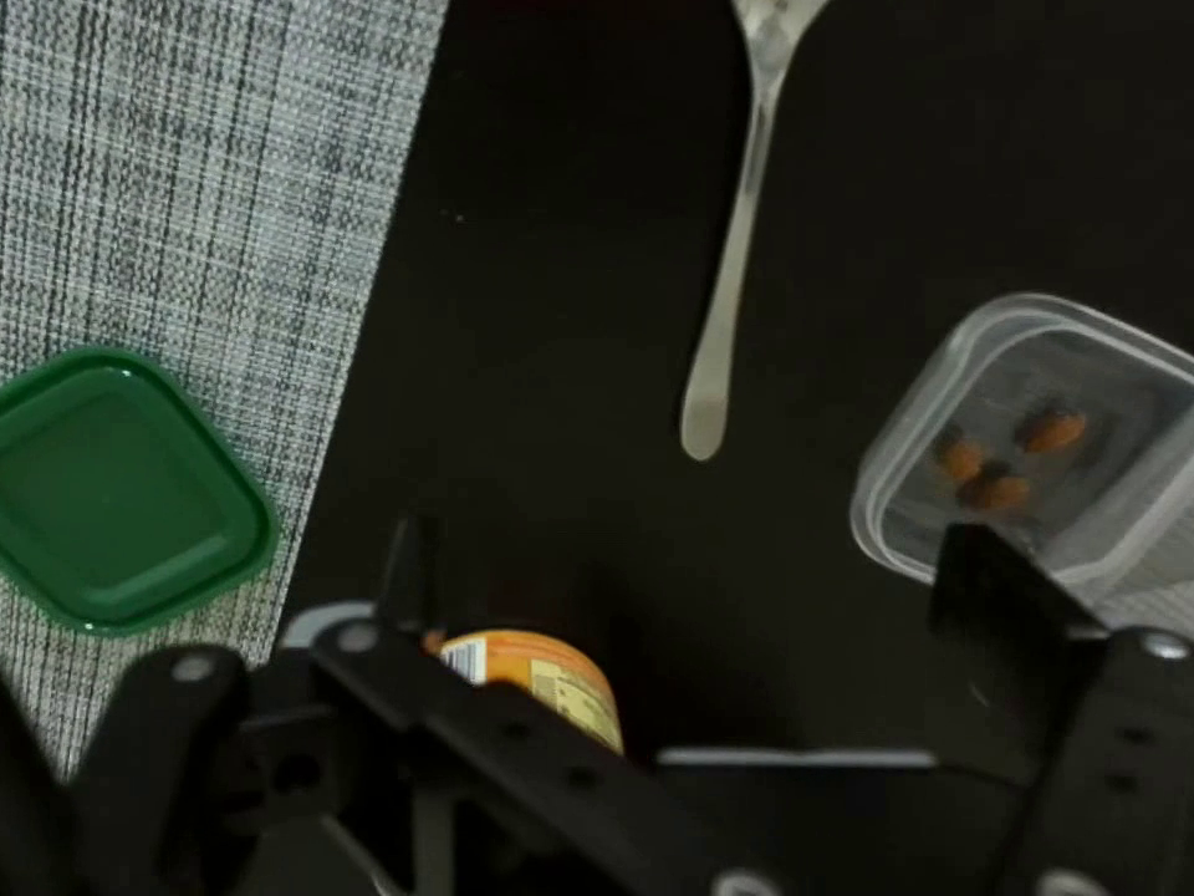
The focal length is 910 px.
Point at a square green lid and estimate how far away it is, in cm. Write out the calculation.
Position in the image: (90, 483)
Opposite edges: (10, 381), (186, 610)
Apparent span = sqrt((186 - 10)**2 + (610 - 381)**2) = 289 px
Physical span ~ 9.0 cm
Depth = focal length * physical span / apparent span = 910 * 9.0 / 289 = 28.3 cm
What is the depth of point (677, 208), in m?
0.25
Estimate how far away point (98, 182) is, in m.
0.25
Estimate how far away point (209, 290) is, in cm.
26.1
